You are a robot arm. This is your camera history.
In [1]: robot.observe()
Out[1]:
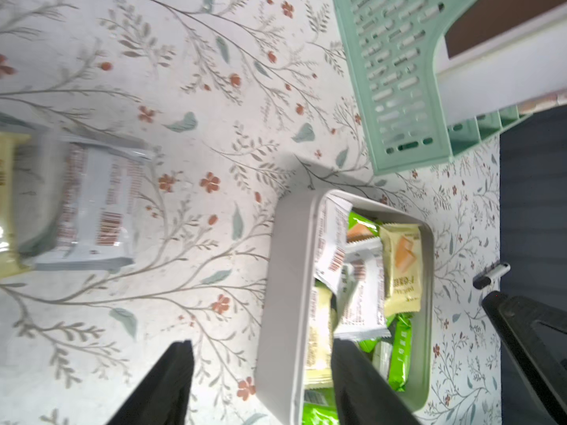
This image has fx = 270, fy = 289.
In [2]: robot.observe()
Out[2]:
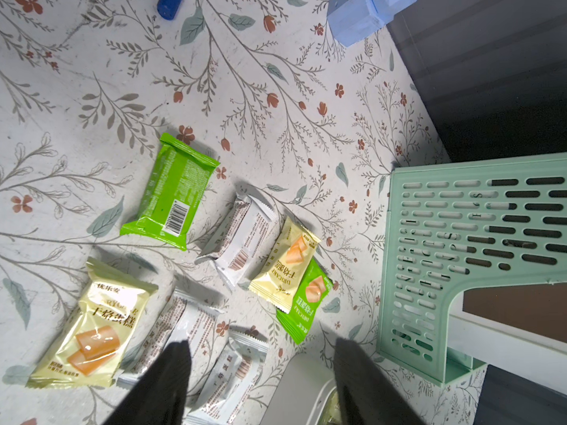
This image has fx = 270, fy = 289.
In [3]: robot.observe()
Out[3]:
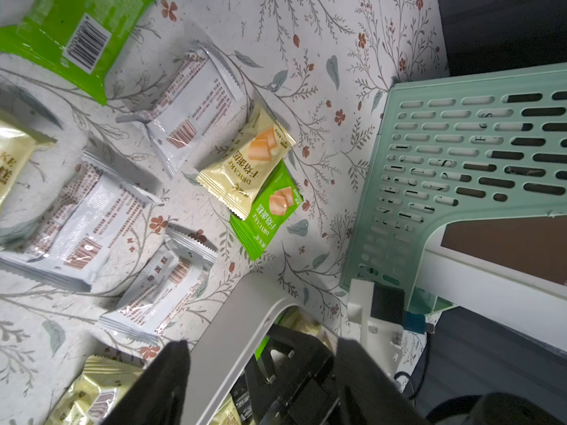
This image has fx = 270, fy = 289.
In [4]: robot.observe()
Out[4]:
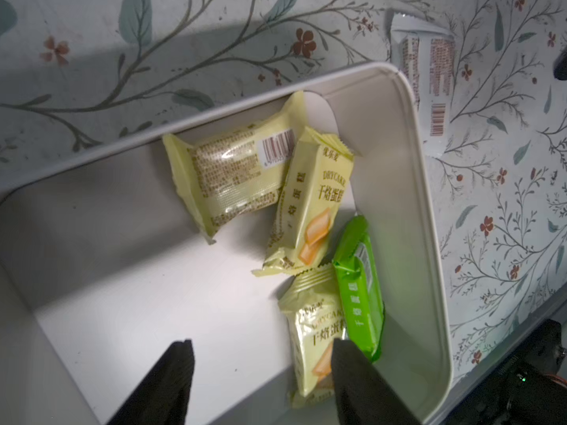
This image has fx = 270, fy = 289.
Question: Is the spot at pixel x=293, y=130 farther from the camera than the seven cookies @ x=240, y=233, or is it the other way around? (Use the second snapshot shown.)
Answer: The spot at pixel x=293, y=130 is deeper.

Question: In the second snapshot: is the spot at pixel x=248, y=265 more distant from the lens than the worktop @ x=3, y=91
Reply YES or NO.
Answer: YES.

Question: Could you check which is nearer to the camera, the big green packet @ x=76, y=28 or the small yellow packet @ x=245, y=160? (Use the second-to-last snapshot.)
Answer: The big green packet is the nearer one.

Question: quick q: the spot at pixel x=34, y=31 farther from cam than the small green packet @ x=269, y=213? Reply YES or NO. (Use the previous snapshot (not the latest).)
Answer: NO.

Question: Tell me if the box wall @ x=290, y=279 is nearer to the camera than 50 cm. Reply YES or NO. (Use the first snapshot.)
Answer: YES.

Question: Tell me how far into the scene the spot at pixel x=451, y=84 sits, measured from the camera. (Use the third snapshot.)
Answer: Estimated at 30.3 cm.

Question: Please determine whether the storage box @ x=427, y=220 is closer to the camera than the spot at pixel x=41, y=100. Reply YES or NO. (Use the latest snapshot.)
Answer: NO.

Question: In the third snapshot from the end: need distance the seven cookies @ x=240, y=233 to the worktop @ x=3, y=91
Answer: They're about 19.1 cm apart.

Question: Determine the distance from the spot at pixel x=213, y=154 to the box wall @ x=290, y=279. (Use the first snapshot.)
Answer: The distance is about 11.8 cm.

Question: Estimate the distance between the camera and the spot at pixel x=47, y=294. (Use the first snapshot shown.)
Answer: I'd estimate 15.1 cm.

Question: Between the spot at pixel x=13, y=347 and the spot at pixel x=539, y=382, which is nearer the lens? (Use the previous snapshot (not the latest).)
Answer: Looks like the spot at pixel x=13, y=347.

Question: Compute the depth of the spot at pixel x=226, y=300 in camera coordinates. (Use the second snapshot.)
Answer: About 26.1 cm from the camera.

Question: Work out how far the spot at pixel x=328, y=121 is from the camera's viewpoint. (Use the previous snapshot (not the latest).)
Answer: Estimated at 29.6 cm.

